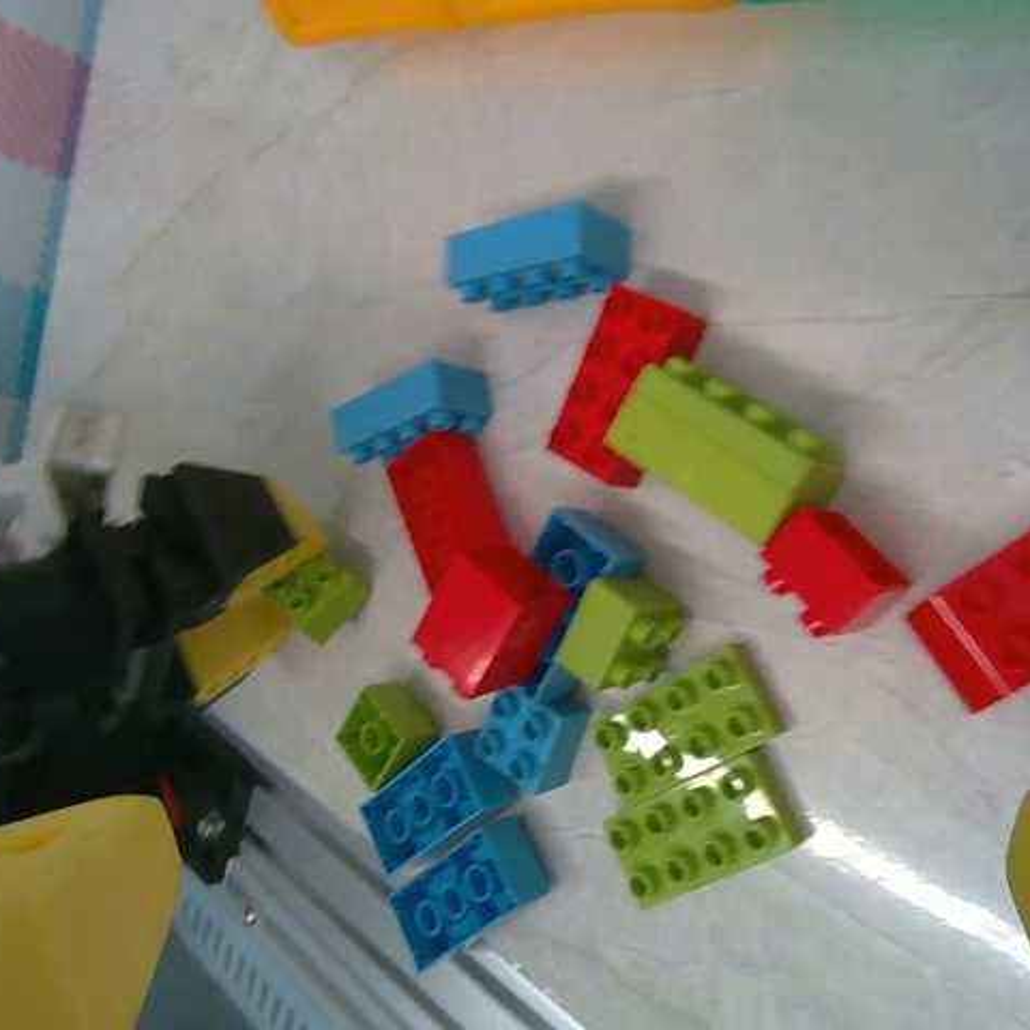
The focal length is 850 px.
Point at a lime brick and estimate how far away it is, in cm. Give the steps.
Position in the image: (625, 627)
Opposite edges: (596, 686), (648, 583)
Size in pixels = √((648 − 596)² + (686 − 583)²) = 115 px
Real size ≈ 3.9 cm
Depth = focal length × real size / size in pixels = 850 × 3.9 / 115 = 28.8 cm
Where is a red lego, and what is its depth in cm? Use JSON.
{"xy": [1022, 612], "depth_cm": 21.1}
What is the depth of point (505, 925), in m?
0.330
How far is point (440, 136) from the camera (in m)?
0.369
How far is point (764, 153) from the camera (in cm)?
27.8
